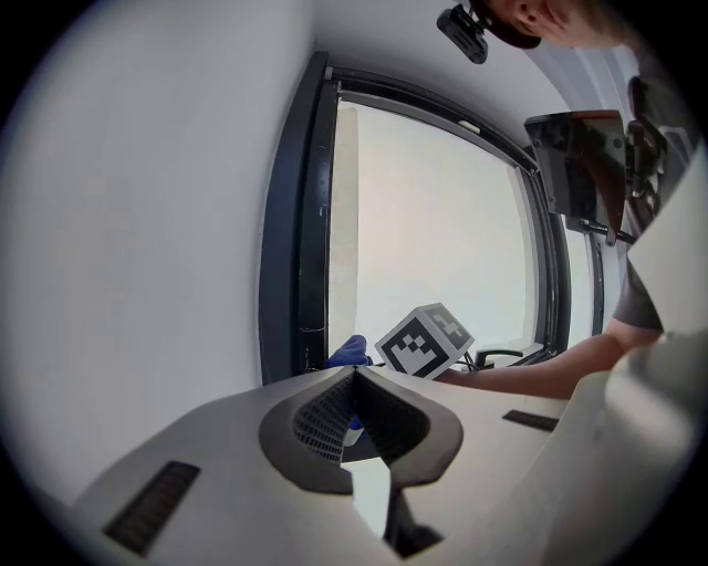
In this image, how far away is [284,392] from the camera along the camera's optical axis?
0.068 meters

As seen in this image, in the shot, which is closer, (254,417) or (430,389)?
(254,417)

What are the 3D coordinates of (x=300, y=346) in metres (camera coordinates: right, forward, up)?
(-0.071, 0.206, -0.083)

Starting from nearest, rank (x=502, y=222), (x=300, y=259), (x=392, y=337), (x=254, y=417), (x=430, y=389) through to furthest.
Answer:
(x=254, y=417)
(x=430, y=389)
(x=392, y=337)
(x=300, y=259)
(x=502, y=222)

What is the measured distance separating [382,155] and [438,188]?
172mm

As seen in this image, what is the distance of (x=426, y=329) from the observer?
149mm

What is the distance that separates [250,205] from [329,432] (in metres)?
0.204

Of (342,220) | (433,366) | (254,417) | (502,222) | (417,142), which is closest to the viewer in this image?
(254,417)

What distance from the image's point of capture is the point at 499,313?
0.419 meters

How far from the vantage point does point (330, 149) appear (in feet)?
0.747

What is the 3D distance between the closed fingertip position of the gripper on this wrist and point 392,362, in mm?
63

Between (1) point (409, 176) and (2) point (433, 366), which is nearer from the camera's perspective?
(2) point (433, 366)

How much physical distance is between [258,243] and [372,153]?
1.188ft

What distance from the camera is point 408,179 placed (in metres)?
0.366

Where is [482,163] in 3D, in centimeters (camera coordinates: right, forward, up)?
(46.8, 43.9, 44.2)

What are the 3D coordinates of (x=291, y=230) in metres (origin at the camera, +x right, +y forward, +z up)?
(-0.075, 0.185, 0.063)

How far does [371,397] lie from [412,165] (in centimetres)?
49.3

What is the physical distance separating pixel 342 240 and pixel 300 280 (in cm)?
14.9

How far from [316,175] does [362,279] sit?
0.667 ft

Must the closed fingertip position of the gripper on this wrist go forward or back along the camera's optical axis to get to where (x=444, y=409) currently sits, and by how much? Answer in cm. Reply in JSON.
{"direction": "back", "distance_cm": 5.6}

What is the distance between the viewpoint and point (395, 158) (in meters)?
0.361

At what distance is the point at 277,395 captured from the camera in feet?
0.216

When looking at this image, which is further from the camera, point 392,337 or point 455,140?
point 455,140

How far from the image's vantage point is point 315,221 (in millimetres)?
218

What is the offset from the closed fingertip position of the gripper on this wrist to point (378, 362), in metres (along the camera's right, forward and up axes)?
(0.044, 0.224, -0.114)

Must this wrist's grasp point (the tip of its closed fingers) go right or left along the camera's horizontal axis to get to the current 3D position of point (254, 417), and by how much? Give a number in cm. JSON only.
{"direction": "left", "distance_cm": 4.6}

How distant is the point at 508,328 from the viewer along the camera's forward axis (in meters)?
0.429
